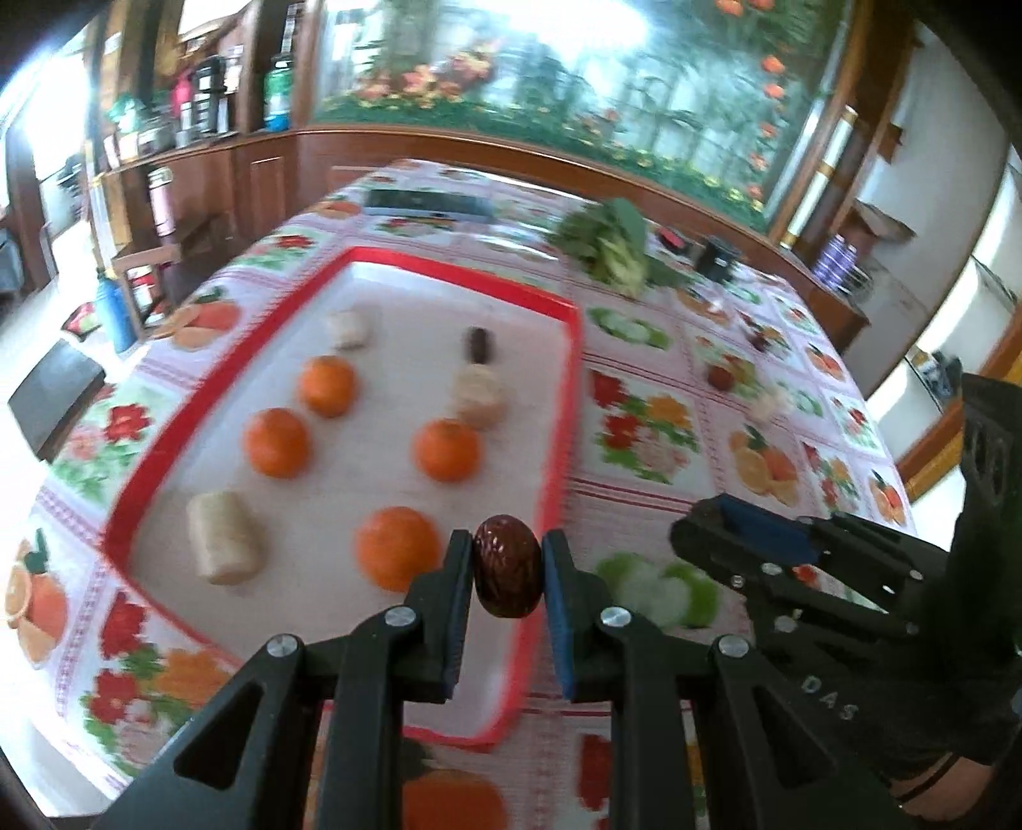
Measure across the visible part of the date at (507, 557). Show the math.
True span ~ 3.2 cm
Opposite edges: (504, 514), (512, 619)
Span in pixels = sqrt((512 - 504)**2 + (619 - 514)**2) = 105 px
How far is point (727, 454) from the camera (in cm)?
27.3
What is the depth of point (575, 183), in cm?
105.4
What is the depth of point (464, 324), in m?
0.289
